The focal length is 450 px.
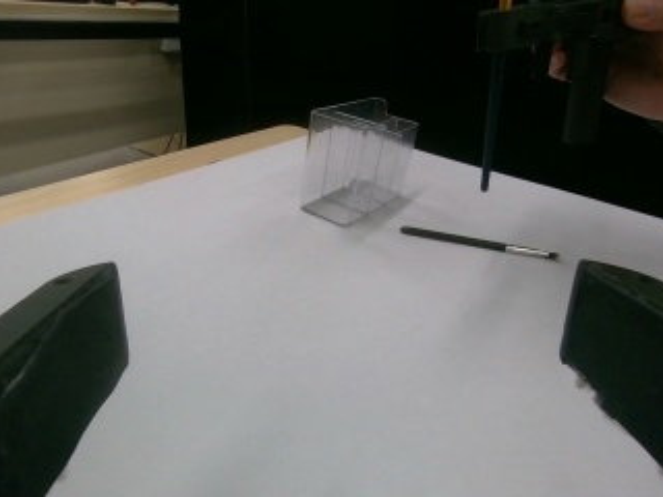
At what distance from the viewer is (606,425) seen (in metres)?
0.272

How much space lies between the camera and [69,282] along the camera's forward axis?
0.073m

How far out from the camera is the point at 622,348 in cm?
7.4

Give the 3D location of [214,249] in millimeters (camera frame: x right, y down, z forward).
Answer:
(-99, 1, 375)

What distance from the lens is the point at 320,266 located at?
1.241ft

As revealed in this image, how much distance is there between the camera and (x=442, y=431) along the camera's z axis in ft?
0.817

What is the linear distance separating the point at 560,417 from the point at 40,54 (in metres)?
1.598

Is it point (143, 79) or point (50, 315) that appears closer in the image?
point (50, 315)

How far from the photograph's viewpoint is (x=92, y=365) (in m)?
0.072

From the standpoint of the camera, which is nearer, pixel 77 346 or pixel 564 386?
pixel 77 346

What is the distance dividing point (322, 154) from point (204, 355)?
9.03 inches

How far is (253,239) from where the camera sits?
1.315ft

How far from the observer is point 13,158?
1.344m

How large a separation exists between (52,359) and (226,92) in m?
1.482

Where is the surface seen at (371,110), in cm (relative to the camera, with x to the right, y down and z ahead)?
(4.4, -15.2, 50.1)

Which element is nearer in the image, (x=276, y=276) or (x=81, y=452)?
(x=81, y=452)
